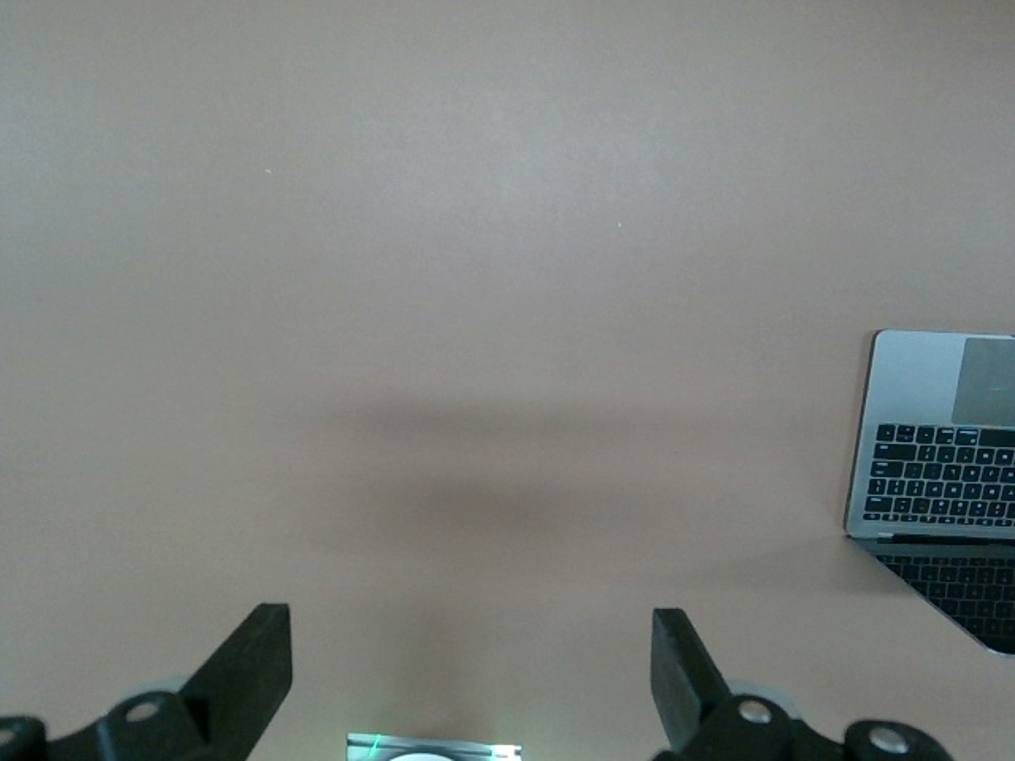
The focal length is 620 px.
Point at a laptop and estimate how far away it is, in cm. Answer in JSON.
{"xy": [931, 490], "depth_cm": 60.7}
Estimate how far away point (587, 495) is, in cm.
62.2
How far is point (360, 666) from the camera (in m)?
0.666
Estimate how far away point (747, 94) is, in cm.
54.6
